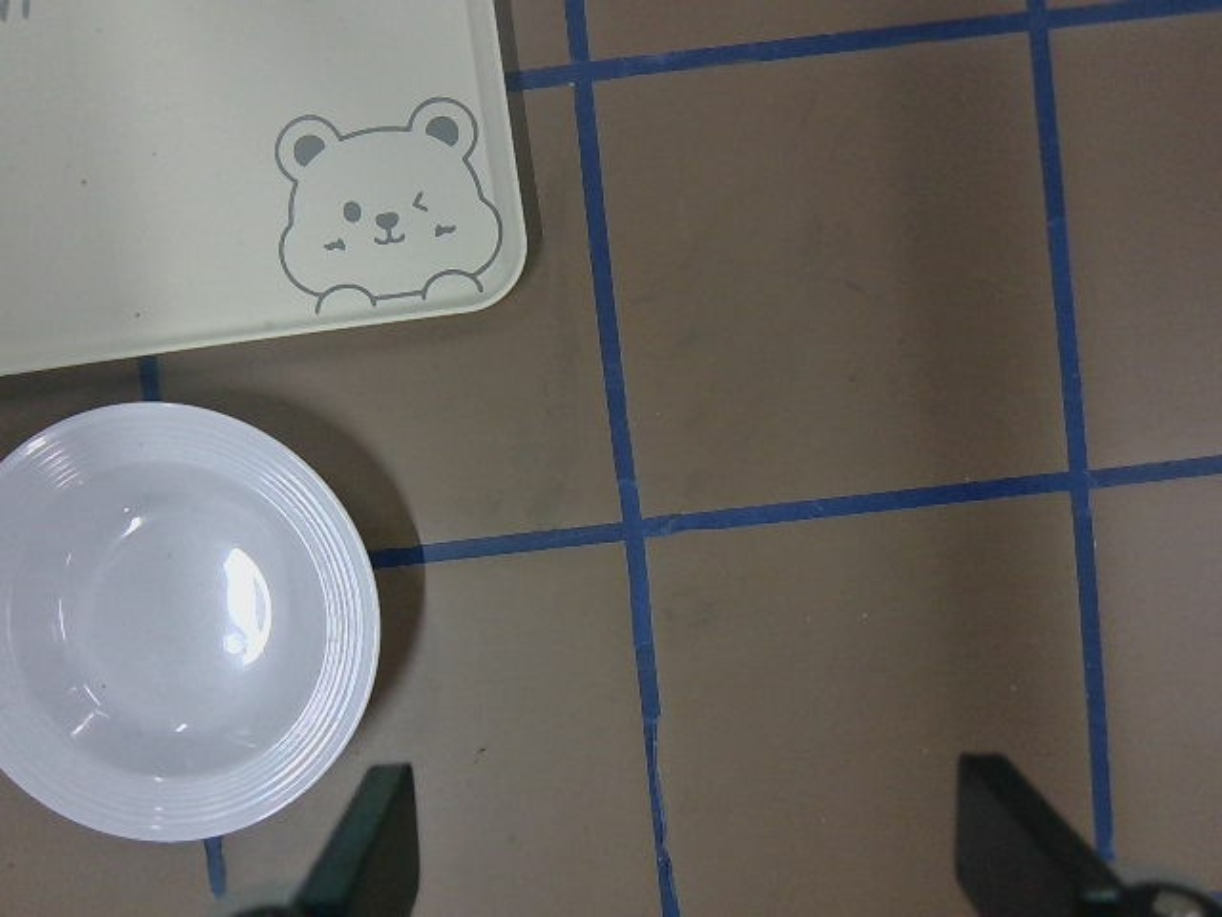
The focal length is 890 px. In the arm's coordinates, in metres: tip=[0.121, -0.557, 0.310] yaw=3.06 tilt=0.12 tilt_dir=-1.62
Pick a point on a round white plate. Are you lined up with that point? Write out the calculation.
Round white plate: pixel (346, 631)
Going straight down, the gripper lands at: (643, 570)
Offset right in the image ≈ -0.152 m
Offset up in the image ≈ -0.023 m
Image right, in the arm's axes = (cos(yaw), sin(yaw)) = (cos(3.06), sin(3.06)) = (-0.997, 0.082)
Image up, in the arm's axes = (-sin(yaw), cos(yaw)) = (-0.082, -0.997)
Move = offset right * image right + offset up * image up = -0.152 * (-0.997, 0.082) + (-0.023) * (-0.082, -0.997) = (0.153, 0.010) m
New position = tip + move = (0.121, -0.557) + (0.153, 0.010) = (0.274, -0.547) m
Length of the move = sqrt(0.153^2 + 0.010^2) = 0.153 m
Lined up (within 0.02 m)? 0.153 >= 0.02, so no
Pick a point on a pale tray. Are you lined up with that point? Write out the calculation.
Pale tray: pixel (191, 190)
Going straight down, the gripper lands at: (643, 570)
Offset right in the image ≈ -0.229 m
Offset up in the image ≈ 0.206 m
Image right, in the arm's axes = (cos(yaw), sin(yaw)) = (cos(3.06), sin(3.06)) = (-0.997, 0.082)
Image up, in the arm's axes = (-sin(yaw), cos(yaw)) = (-0.082, -0.997)
Move = offset right * image right + offset up * image up = -0.229 * (-0.997, 0.082) + 0.206 * (-0.082, -0.997) = (0.211, -0.224) m
New position = tip + move = (0.121, -0.557) + (0.211, -0.224) = (0.332, -0.781) m
Length of the move = sqrt(0.211^2 + (-0.224)^2) = 0.308 m
Lined up (within 0.02 m)? 0.308 >= 0.02, so no
